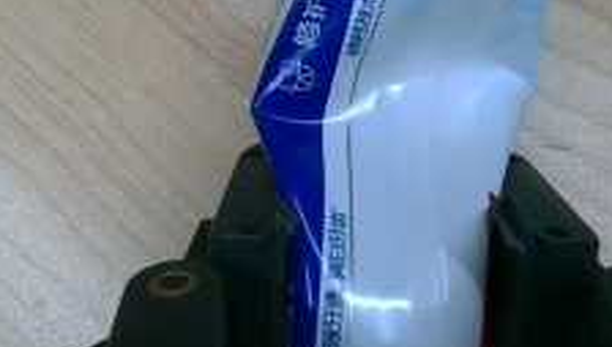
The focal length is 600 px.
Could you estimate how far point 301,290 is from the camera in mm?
79

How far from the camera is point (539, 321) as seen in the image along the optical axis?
74 mm

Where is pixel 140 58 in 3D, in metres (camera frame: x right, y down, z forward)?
(-0.032, -0.022, 0.117)

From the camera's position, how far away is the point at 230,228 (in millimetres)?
76

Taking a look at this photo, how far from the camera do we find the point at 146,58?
117 millimetres

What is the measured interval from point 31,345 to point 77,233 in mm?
21

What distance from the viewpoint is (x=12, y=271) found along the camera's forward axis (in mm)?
111

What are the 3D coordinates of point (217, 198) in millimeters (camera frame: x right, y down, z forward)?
(-17, 5, 113)

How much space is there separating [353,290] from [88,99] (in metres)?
0.068

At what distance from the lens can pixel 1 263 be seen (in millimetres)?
111

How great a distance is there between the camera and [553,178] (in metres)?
0.114

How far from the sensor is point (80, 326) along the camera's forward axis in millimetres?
110

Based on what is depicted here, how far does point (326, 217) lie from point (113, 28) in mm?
65

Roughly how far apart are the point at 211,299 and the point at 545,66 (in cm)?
8.4

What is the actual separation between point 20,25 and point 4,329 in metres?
0.058

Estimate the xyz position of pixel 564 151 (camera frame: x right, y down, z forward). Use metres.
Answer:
(0.051, -0.004, 0.115)

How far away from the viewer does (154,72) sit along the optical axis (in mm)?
116
